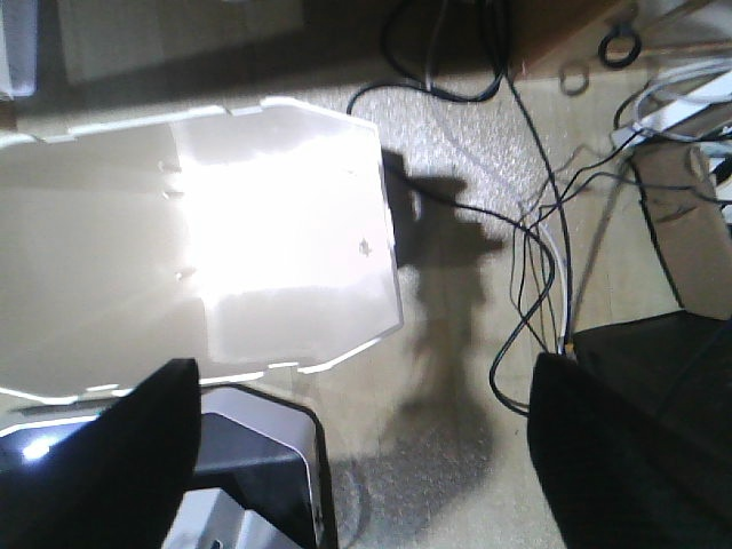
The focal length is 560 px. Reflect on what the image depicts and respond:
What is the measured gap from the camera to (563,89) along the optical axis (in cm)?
86.8

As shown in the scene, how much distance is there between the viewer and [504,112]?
2.848 feet

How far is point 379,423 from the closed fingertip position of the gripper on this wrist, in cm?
82.3

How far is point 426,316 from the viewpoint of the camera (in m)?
0.892

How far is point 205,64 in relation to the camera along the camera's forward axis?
0.851m

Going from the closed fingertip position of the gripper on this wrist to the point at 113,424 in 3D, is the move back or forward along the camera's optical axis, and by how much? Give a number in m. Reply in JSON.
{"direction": "back", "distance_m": 0.032}

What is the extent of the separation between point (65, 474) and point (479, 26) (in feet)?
2.880

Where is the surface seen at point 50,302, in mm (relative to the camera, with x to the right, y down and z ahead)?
(-309, 45, 554)

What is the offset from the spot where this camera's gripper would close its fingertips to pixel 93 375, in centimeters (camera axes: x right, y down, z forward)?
(-24.3, 7.6, 38.2)

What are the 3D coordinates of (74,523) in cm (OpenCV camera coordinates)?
(-3.7, 3.4, 7.2)

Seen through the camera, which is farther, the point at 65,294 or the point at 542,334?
the point at 542,334

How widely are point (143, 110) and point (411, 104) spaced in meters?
0.406

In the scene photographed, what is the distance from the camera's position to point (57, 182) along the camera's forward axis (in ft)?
1.790

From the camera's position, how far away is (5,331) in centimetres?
50.4

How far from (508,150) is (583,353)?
326 millimetres

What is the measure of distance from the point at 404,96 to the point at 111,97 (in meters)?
0.441

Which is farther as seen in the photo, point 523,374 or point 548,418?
point 523,374

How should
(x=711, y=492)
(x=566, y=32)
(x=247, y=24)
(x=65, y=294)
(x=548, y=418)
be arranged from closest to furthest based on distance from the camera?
(x=711, y=492) < (x=548, y=418) < (x=65, y=294) < (x=566, y=32) < (x=247, y=24)

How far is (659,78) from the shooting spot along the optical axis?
2.802 ft

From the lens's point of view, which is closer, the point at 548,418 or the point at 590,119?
the point at 548,418

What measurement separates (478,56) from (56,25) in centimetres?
62.8

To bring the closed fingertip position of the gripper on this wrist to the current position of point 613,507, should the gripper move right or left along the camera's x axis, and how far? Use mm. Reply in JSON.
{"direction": "right", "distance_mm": 37}

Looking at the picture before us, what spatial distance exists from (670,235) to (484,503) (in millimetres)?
514

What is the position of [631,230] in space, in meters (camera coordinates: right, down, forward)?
(0.410, -0.040, 0.889)

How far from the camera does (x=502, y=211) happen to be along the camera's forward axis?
0.885 m

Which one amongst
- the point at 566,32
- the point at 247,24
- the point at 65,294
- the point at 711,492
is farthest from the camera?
the point at 247,24

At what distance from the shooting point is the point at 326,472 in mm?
916
